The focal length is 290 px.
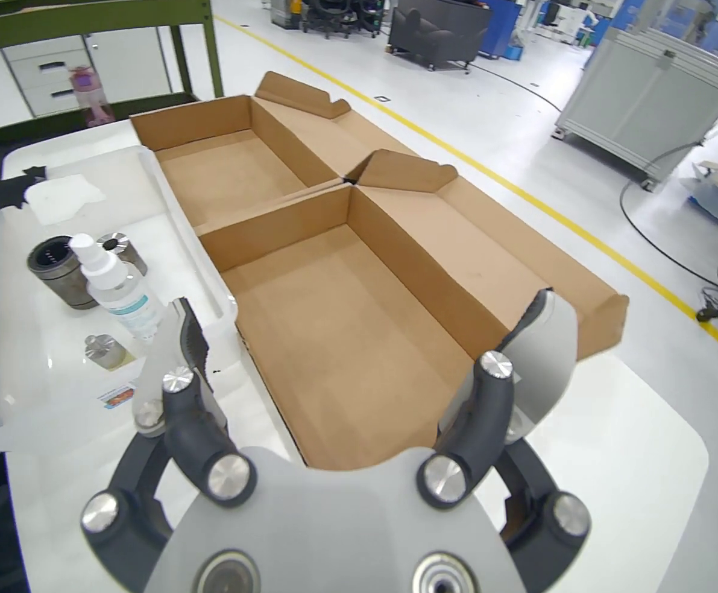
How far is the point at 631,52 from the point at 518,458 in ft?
10.423

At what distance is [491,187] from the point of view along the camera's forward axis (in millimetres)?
1730

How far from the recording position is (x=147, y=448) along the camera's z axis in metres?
0.079

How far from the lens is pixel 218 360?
27.4cm

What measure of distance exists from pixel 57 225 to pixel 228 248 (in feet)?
0.755

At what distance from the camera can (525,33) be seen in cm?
432.4

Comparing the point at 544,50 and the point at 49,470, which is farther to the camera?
the point at 544,50

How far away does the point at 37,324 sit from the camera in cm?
29.7

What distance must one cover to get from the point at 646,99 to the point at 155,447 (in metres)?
3.245

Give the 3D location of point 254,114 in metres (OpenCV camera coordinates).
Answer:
(-0.207, -0.356, 0.533)

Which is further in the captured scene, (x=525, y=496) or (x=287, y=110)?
(x=287, y=110)

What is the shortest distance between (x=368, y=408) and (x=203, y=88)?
8.712ft

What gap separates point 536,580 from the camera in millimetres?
58

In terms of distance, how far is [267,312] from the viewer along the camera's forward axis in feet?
1.129

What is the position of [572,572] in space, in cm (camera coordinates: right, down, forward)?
(18.9, 24.6, 24.3)

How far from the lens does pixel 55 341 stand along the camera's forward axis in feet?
0.958

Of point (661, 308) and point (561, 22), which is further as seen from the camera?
point (561, 22)
